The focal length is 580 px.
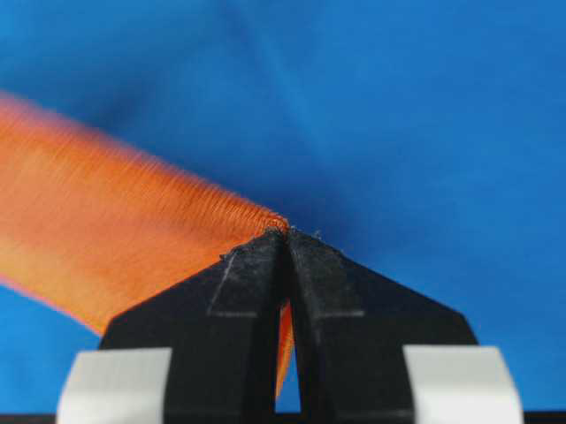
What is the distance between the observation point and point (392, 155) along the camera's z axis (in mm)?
300

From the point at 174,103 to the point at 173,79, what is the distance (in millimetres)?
15

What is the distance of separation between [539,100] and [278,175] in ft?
0.474

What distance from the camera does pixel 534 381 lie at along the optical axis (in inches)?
10.45

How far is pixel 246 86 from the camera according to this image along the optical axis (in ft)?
1.035

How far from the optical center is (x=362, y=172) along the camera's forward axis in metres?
0.298

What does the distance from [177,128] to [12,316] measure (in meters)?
0.128

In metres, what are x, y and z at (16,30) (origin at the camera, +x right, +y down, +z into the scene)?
(-0.153, -0.111, 0.335)

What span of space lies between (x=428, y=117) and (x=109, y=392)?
0.876 feet

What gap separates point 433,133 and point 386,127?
0.081ft

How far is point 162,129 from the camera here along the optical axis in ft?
1.019

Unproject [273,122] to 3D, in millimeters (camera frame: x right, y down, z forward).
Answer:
(-3, -53, 309)

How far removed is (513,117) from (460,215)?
0.063 m

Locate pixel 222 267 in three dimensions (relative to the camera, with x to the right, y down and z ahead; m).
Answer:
(-0.011, 0.009, 0.111)

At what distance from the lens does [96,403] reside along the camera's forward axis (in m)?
0.068

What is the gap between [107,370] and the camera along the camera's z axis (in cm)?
7.3

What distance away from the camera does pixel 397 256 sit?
0.931 ft

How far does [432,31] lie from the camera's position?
318 mm
